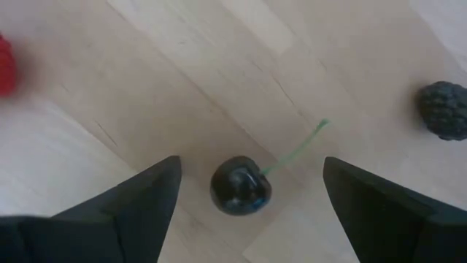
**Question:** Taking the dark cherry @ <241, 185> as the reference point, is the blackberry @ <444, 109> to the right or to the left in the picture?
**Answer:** right

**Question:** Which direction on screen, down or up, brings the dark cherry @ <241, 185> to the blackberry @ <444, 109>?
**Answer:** up

